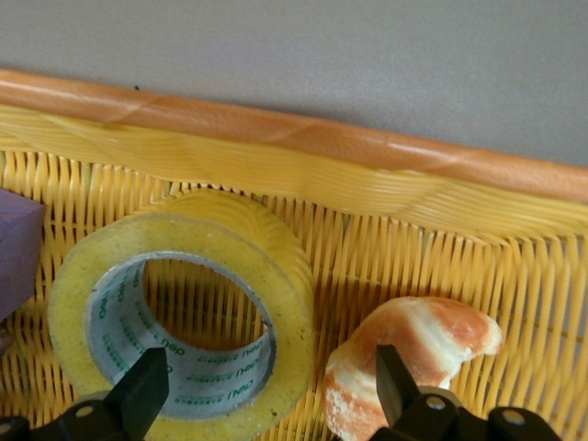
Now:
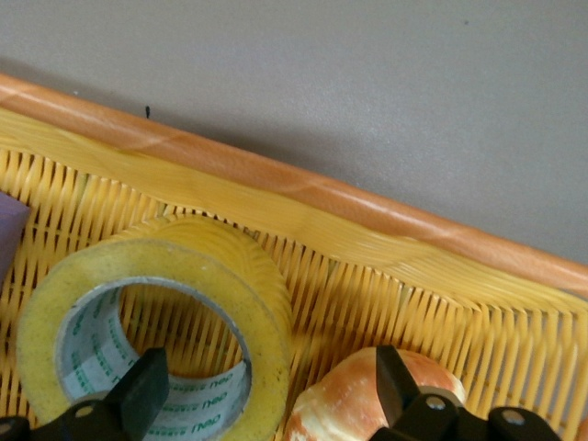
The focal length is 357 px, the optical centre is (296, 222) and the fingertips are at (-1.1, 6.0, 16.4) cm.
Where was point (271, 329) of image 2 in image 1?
[287, 287]
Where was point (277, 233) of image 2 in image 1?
[285, 195]
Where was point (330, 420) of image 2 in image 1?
[362, 374]
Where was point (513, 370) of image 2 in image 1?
[551, 303]
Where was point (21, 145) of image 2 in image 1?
[22, 144]
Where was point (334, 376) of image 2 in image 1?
[363, 330]
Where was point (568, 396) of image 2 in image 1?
out of view
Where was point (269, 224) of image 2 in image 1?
[273, 185]
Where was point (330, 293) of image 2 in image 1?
[348, 249]
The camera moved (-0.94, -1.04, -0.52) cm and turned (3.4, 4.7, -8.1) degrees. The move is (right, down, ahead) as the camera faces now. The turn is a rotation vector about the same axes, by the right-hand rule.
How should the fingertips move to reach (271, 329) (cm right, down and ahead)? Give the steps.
Same point in image 1: (287, 287)
Lens distortion: small
With the camera's turn undone = (287, 287) rotated by (-3.4, -4.7, 8.1) degrees = (247, 306)
Parallax in x = 247 − 271 = -24 px
Pixels from centre = 247 − 296 = -49 px
Depth = (focal length × move right − pixels from centre × move ahead) ÷ parallax = (357 × (-0.94) − (-49) × (-0.52)) ÷ (-24) = (-335.58 − 25.48) ÷ (-24) = -361.06 ÷ (-24) = 15.0 cm
Right of the camera = (x − centre x) × depth ÷ focal length = (271 − 296) × 15.0 ÷ 357 = -1.1 cm
Down from the camera = (y − centre y) × depth ÷ focal length = (329 − 222) × 15.0 ÷ 357 = 4.5 cm
Offset = (right, down, depth) − fingertips = (-1.1, 4.5, 15.0) − (-1.1, 6.0, 16.4) = (0.0, -1.5, -1.4) cm
Would the fingertips close on that exact spot? maybe
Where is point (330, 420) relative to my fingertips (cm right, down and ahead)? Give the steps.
Same point in image 1: (362, 374)
Lens distortion: small
With the camera's turn undone = (362, 374) rotated by (-3.4, -4.7, 8.1) degrees = (310, 404)
Parallax in x = 310 − 330 = -20 px
Pixels from centre = 310 − 296 = 14 px
Depth = (focal length × move right − pixels from centre × move ahead) ÷ parallax = (357 × (-0.94) − 14 × (-0.52)) ÷ (-20) = (-335.58 − (-7.28)) ÷ (-20) = -328.3 ÷ (-20) = 16.4 cm
Right of the camera = (x − centre x) × depth ÷ focal length = (330 − 296) × 16.4 ÷ 357 = 1.6 cm
Down from the camera = (y − centre y) × depth ÷ focal length = (420 − 222) × 16.4 ÷ 357 = 9.1 cm
Offset = (right, down, depth) − fingertips = (1.6, 9.1, 16.4) − (-1.1, 6.0, 16.4) = (2.7, 3.1, 0.0) cm
Would the fingertips close on that exact spot? no
